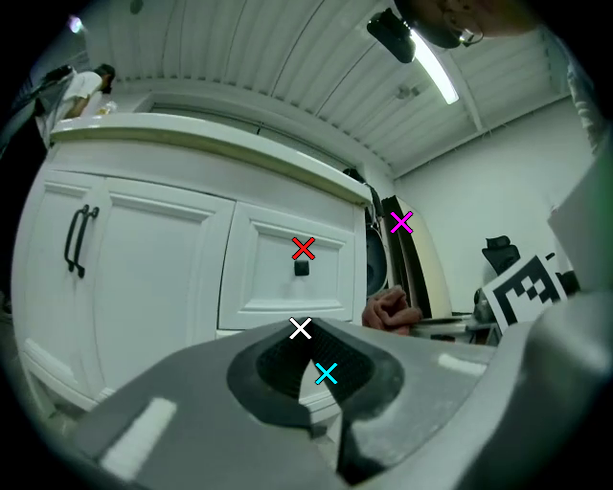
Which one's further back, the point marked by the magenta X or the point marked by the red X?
the point marked by the magenta X
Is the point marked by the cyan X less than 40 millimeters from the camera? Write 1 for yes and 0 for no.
0
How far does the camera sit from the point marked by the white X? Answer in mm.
93 millimeters
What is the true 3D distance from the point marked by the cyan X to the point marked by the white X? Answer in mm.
39 millimeters
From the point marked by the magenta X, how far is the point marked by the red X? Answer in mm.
1873 millimeters
